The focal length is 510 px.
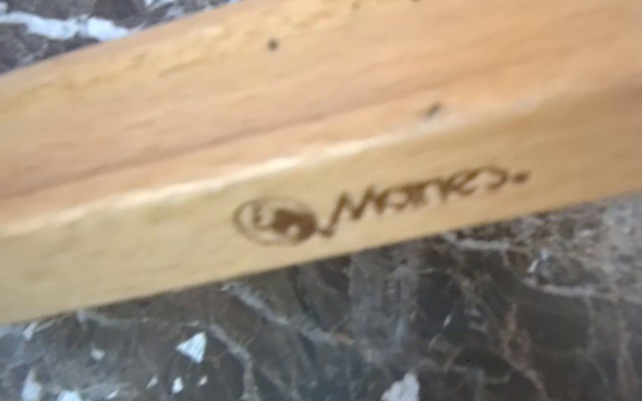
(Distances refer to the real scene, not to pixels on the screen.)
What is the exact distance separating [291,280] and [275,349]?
1.5cm

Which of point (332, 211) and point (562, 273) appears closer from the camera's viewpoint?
point (332, 211)

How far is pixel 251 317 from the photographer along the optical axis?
5.01 inches

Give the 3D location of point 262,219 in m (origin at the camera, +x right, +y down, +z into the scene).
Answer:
(-0.007, 0.002, 0.069)

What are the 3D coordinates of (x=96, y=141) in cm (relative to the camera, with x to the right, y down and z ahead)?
(-3.0, -0.7, 8.1)

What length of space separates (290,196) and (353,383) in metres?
0.063

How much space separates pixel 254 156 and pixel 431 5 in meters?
0.031

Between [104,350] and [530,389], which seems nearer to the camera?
[530,389]

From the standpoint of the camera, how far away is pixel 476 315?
10.6 centimetres

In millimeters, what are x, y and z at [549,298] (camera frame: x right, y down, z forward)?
(49, 19, 101)

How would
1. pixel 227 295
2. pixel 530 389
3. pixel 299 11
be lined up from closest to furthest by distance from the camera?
pixel 299 11 < pixel 530 389 < pixel 227 295

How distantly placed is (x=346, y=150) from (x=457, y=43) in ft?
0.064

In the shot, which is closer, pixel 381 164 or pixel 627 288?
pixel 381 164

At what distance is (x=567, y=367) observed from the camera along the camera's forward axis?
0.097m

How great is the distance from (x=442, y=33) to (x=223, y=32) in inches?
1.34

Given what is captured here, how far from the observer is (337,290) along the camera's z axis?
12.0 centimetres

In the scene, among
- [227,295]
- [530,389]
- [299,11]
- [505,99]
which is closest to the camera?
[505,99]

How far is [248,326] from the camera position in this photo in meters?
0.127

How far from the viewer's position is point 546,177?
5.9 centimetres

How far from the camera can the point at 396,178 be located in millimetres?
61

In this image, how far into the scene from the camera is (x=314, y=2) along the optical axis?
0.078 metres

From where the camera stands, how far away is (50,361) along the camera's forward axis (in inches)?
5.78

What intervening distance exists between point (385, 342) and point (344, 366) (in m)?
0.011
